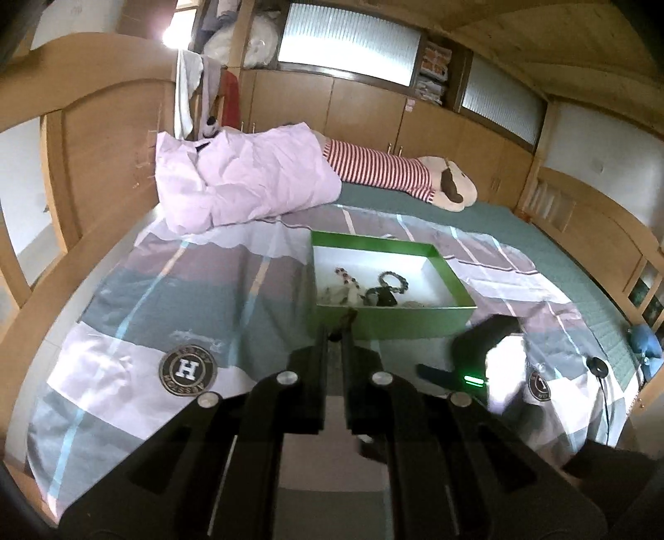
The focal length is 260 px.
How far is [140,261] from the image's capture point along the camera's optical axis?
1.336 ft

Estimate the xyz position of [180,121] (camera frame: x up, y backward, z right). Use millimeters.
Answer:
(395, -538, -421)

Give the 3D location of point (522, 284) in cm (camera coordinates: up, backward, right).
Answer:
(-6.3, -62.4, 58.6)

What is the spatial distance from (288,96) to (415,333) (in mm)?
1169

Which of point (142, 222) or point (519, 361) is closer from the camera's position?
point (519, 361)

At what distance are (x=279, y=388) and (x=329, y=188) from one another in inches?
28.51

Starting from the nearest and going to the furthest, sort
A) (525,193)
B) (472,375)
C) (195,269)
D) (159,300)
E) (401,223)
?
(472,375) → (159,300) → (195,269) → (401,223) → (525,193)

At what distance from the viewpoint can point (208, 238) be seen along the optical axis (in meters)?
0.518

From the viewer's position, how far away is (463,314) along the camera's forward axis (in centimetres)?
38.0

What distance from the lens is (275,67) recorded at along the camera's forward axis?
968 millimetres

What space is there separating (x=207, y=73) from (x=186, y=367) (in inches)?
33.02

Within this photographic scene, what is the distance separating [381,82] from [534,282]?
1.170m

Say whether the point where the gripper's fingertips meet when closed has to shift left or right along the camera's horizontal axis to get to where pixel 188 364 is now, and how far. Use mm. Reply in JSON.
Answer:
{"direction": "left", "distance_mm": 188}

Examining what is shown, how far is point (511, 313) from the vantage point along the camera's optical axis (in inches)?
19.51

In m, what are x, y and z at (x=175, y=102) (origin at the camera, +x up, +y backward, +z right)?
(0.438, -0.493, -0.426)

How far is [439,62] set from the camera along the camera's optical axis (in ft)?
3.702

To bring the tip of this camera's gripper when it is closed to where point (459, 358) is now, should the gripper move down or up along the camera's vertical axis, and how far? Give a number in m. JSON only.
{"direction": "down", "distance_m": 0.026}

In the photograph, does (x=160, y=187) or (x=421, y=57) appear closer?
(x=160, y=187)

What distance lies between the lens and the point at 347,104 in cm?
108.1

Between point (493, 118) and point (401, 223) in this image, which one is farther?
point (493, 118)

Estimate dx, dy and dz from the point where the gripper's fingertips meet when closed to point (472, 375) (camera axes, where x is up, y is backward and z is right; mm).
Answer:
(-35, -1, 88)

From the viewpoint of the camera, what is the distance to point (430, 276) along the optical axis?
1.739ft

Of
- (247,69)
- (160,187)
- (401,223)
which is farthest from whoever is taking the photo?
(247,69)

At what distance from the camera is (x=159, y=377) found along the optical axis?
0.810ft

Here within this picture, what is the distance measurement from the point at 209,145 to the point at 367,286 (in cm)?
54.1

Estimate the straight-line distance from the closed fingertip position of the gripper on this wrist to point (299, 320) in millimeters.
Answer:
269

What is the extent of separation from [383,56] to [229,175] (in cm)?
108.4
